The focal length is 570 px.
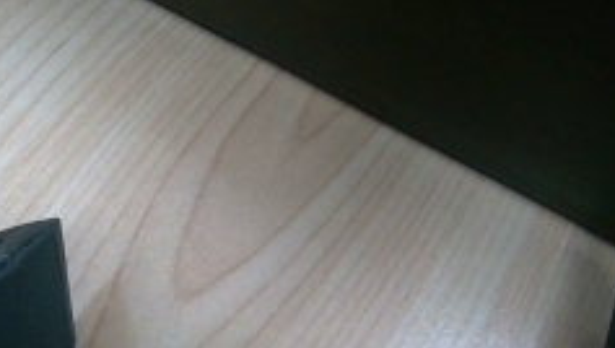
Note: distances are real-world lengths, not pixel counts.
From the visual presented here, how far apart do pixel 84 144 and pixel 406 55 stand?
0.064 metres

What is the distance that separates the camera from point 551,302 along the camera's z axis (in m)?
0.099

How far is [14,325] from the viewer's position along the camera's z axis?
6.8 cm

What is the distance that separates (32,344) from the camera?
7.1 cm

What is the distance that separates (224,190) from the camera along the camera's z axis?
4.24 inches

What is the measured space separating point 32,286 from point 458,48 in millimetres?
72

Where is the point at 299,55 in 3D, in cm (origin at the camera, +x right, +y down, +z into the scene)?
(-0.2, -2.3, 11.5)

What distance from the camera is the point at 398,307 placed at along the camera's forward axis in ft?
0.319

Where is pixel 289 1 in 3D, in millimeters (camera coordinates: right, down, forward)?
(-3, -31, 106)

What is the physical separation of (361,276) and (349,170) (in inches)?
0.87

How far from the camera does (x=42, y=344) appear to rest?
2.90 inches

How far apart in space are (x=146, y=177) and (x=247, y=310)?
0.109 ft

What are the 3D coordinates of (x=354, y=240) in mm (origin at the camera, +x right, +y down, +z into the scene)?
(9, 12, 104)

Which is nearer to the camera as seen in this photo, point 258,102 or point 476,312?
point 476,312

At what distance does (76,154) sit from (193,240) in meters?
0.031

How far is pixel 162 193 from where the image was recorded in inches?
4.21

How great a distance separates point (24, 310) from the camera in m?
0.070

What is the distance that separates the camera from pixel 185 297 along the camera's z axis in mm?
97

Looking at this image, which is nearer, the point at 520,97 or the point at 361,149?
the point at 520,97

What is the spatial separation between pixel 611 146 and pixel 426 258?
34 mm

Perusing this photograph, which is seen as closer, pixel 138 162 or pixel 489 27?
pixel 489 27
